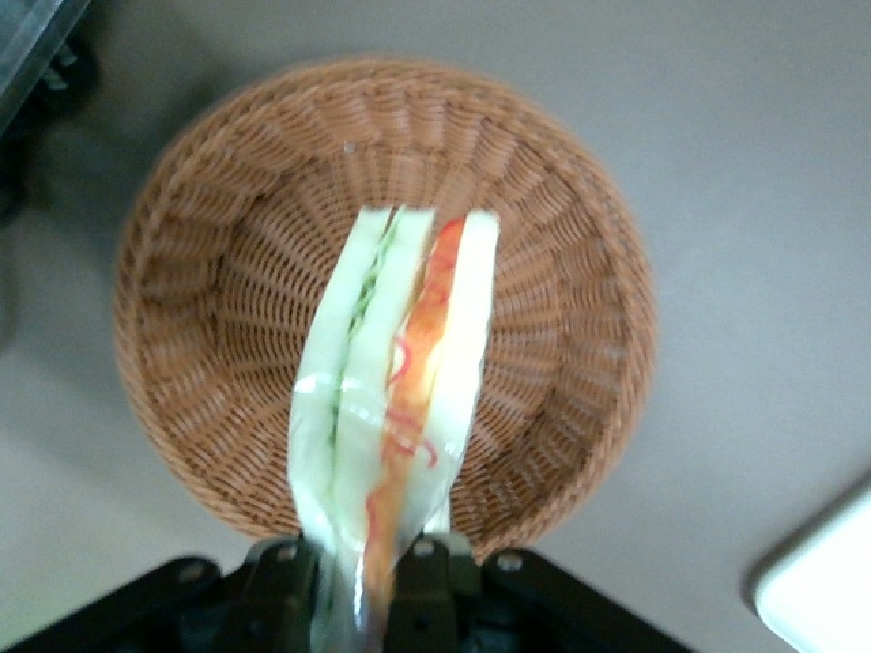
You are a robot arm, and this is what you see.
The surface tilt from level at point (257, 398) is 2°.
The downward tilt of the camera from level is 73°.
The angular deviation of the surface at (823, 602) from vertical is 90°.
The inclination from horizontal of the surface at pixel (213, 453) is 60°.
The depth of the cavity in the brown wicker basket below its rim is 1.8 inches.
